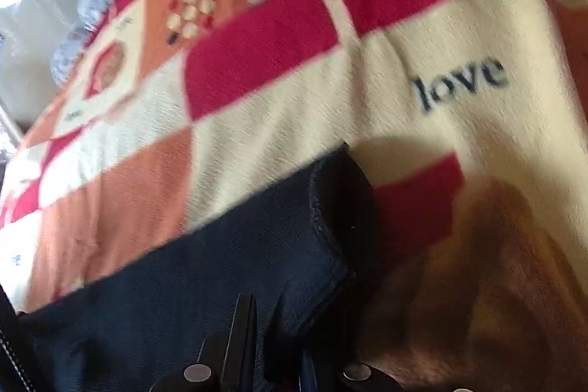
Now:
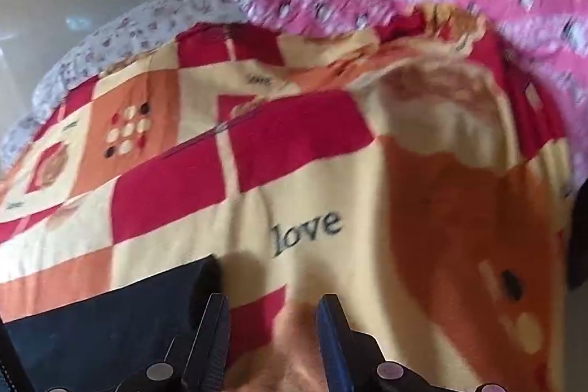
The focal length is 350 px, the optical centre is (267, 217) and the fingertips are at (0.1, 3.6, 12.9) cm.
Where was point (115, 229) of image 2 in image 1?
[192, 104]
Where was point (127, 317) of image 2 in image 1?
[228, 242]
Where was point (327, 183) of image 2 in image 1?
[475, 24]
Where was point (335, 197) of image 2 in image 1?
[489, 41]
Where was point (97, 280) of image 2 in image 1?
[175, 168]
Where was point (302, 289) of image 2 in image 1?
[477, 154]
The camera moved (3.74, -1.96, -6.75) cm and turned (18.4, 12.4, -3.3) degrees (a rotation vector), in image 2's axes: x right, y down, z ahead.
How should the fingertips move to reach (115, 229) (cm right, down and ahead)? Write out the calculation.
In image 1: (192, 104)
Lens distortion: too large to triangulate
Estimated depth ≈ 32.4 cm
Right of the camera ≈ -15.0 cm
Down from the camera ≈ 1.1 cm
From the fingertips = (right, down, depth) - fingertips = (-15.0, 1.1, 32.4) - (0.1, 3.6, 12.9) = (-15.1, -2.5, 19.5) cm
Between the fingers? no
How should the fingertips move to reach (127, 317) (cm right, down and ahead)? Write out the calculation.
In image 1: (228, 242)
Lens distortion: too large to triangulate
Estimated depth ≈ 24.1 cm
Right of the camera ≈ -10.5 cm
Down from the camera ≈ 7.5 cm
From the fingertips = (right, down, depth) - fingertips = (-10.5, 7.5, 24.1) - (0.1, 3.6, 12.9) = (-10.6, 3.9, 11.2) cm
Between the fingers? no
